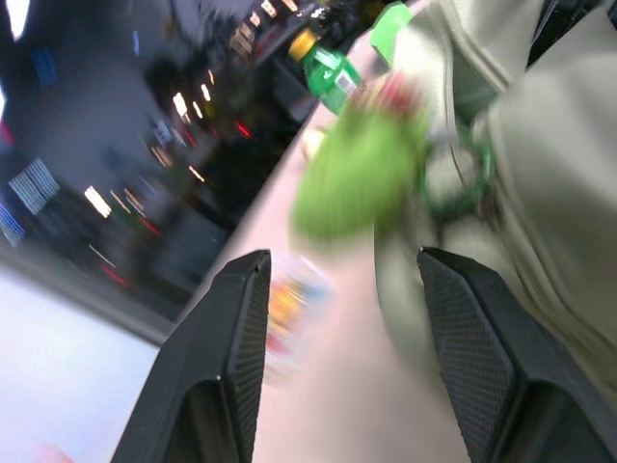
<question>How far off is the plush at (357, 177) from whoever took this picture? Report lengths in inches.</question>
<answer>Somewhere near 4.0in.</answer>
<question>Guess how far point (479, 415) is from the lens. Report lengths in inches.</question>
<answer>Close to 2.7in.</answer>
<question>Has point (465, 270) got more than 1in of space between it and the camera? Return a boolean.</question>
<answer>True</answer>
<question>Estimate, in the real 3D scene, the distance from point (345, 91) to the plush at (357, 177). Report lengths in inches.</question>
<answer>Straight line: 17.8in.</answer>
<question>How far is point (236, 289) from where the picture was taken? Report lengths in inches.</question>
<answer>Close to 3.0in.</answer>
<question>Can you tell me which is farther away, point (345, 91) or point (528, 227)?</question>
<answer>Point (345, 91) is deeper.</answer>
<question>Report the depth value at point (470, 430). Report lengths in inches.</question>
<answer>About 2.9in from the camera.</answer>
